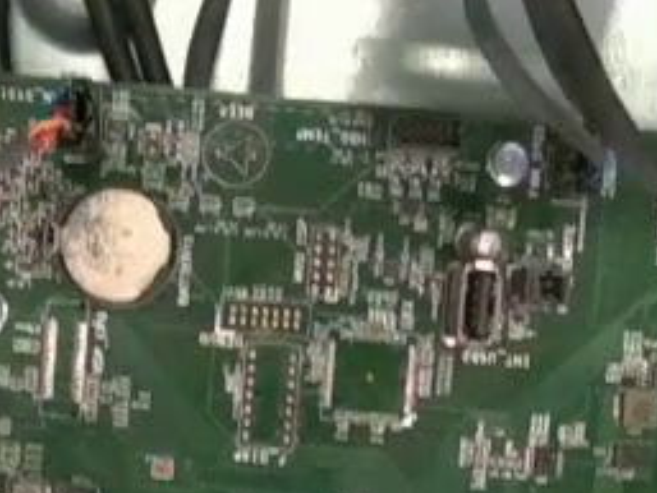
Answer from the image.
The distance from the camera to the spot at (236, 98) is 191 millimeters.
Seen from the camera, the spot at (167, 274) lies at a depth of 187 millimeters.
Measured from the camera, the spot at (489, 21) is 208 millimeters away.
